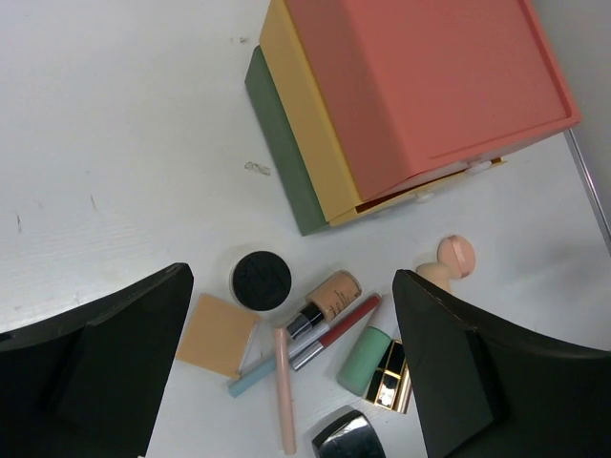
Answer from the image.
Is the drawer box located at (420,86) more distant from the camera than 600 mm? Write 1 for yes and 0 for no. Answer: 0
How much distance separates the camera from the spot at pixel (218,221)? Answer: Approx. 406 mm.
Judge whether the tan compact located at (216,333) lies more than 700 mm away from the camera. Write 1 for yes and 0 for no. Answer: 0
